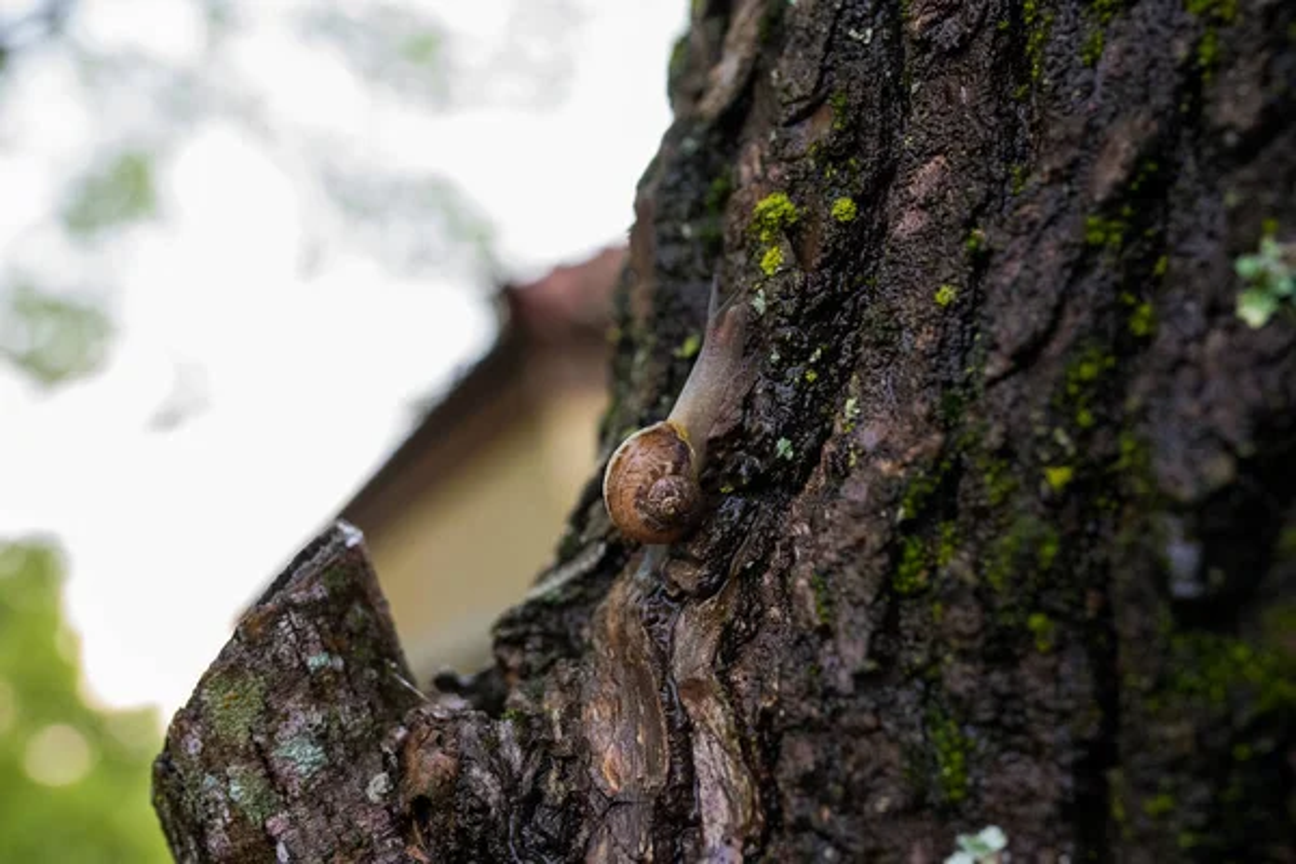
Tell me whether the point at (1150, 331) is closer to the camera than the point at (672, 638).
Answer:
Yep.
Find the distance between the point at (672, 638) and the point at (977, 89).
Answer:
5.7 inches.
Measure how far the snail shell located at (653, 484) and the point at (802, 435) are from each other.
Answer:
1.4 inches.
